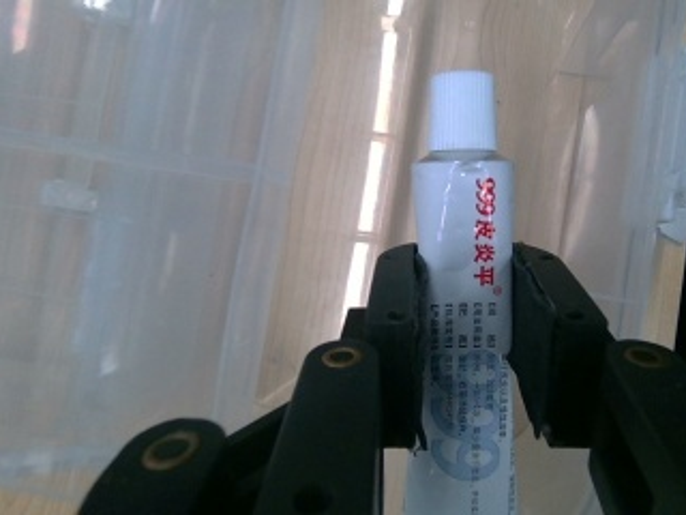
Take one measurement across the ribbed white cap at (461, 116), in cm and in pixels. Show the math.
True size ≈ 1.7 cm
Edges: (461, 71), (461, 149)
Apparent size = 149 - 71 = 78 px
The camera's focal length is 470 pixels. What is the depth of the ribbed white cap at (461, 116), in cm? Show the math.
Depth = focal length × true size / apparent size = 470 × 1.7 / 78 = 10.2 cm
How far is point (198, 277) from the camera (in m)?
0.26
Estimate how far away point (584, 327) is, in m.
0.08
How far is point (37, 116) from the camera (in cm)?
27.0
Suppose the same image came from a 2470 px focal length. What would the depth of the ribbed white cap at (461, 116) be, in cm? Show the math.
Depth = focal length × true size / apparent size = 2470 × 1.7 / 78 = 53.8 cm
